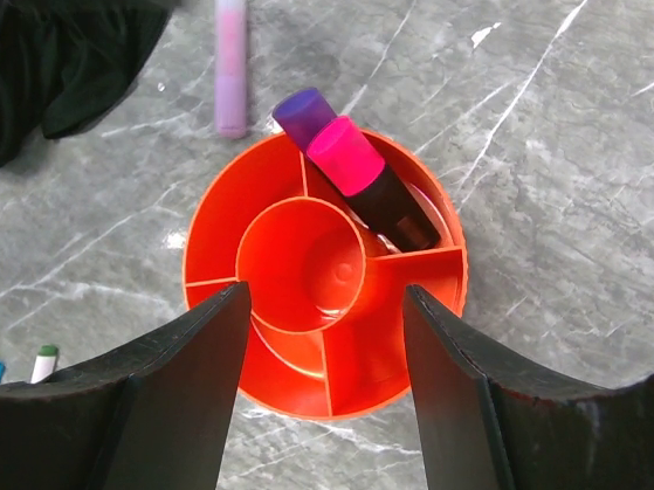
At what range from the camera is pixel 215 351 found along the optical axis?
115mm

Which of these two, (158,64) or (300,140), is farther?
(158,64)

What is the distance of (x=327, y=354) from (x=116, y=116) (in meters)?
0.291

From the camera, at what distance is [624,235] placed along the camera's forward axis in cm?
28.0

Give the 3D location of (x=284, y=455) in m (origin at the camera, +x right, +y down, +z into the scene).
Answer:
(-0.029, 0.147, 0.324)

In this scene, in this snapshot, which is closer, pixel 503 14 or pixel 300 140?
pixel 300 140

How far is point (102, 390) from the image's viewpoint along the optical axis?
65 millimetres

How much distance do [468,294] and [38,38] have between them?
400 millimetres

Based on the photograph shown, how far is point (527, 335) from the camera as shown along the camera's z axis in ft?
0.950

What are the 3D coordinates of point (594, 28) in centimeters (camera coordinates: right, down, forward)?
(17.8, -14.4, 29.5)

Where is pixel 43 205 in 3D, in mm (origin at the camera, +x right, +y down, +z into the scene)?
(-245, -35, 401)

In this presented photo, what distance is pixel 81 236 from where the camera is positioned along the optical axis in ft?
1.271

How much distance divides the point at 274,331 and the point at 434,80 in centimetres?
20.5

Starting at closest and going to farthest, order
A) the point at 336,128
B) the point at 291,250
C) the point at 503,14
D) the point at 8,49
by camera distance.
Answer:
the point at 336,128
the point at 291,250
the point at 503,14
the point at 8,49

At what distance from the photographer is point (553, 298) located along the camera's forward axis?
0.942ft

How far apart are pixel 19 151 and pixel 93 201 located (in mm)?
96

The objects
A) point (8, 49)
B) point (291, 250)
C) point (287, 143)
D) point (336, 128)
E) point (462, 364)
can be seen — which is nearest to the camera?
point (462, 364)

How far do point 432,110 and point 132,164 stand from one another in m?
0.244

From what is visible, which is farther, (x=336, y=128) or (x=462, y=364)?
(x=336, y=128)

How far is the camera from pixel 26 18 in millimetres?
376

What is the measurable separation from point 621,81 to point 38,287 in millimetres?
471

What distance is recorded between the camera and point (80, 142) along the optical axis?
39.7cm

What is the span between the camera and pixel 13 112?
37.4 centimetres
